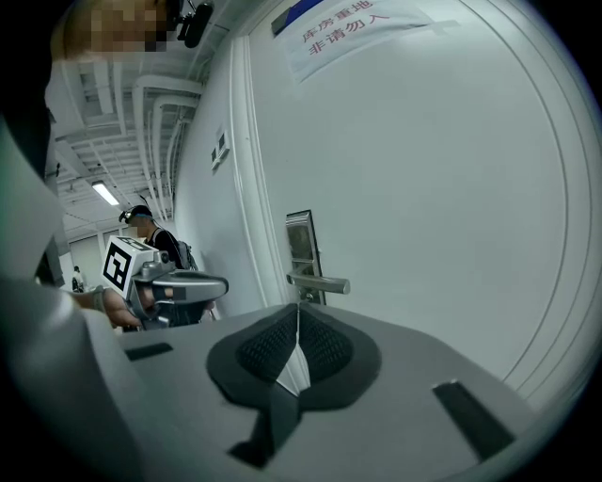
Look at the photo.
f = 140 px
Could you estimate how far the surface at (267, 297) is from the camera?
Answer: It's about 44.1cm away.
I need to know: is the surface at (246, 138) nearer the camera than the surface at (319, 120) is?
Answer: No.
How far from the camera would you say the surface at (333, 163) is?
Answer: It's roughly 22.9cm from the lens.
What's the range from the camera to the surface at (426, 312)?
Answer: Around 17.3cm.
